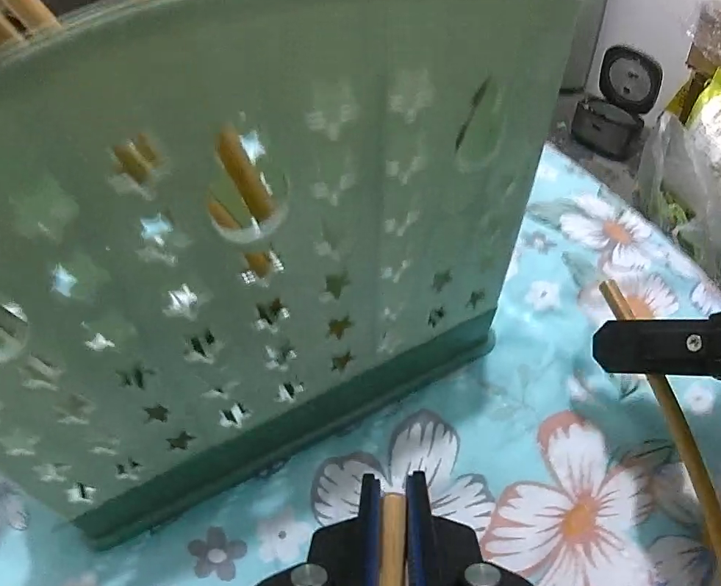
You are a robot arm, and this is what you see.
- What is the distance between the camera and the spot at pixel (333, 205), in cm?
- 10.3 cm.
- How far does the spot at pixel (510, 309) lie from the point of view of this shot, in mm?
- 202 mm.
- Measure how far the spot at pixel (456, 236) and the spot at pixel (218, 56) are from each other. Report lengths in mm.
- 91 mm.
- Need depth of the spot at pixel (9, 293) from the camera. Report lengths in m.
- 0.067 m.
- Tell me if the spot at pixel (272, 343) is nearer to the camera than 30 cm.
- Yes.
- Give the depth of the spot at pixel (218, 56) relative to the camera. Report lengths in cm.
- 6.6 cm.
